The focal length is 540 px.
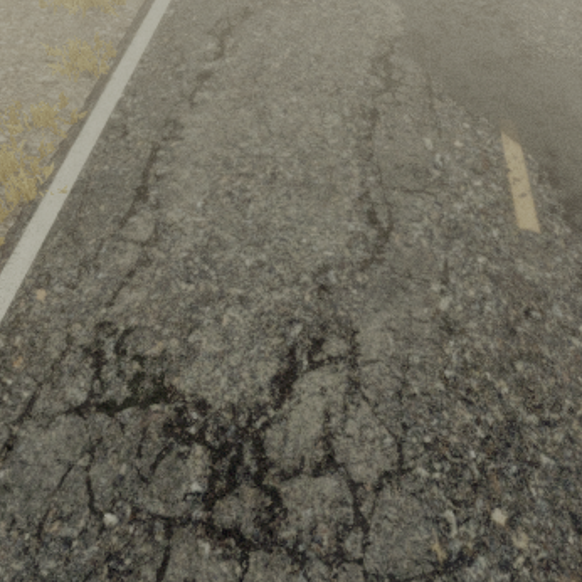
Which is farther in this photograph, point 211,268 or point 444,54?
point 444,54

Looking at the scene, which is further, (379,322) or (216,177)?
(216,177)

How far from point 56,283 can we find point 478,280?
2.92 meters

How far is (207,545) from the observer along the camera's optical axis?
260 cm

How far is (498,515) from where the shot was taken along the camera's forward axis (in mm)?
2808

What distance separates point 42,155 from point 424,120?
333cm

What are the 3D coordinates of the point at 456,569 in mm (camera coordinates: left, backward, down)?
(-845, -2610, 1422)

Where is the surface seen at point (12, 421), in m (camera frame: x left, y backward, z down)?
(1.54, -2.96, 0.73)

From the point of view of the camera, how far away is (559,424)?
10.5 ft

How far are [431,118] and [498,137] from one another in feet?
2.10

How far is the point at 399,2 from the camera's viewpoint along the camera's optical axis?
21.5ft

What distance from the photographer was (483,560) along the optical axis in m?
2.65

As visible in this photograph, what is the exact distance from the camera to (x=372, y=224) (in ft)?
13.6

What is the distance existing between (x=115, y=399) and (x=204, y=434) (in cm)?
57

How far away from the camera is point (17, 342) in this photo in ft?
10.8

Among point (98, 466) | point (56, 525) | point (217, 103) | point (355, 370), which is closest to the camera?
point (56, 525)

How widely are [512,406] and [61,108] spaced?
14.5 ft

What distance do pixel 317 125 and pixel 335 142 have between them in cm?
27

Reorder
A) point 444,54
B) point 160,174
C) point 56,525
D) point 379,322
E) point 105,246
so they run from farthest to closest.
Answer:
point 444,54, point 160,174, point 105,246, point 379,322, point 56,525

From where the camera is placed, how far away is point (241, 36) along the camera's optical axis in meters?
5.78

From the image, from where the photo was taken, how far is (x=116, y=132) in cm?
466

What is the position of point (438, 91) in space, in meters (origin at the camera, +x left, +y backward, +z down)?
(-1.45, -5.44, -1.93)
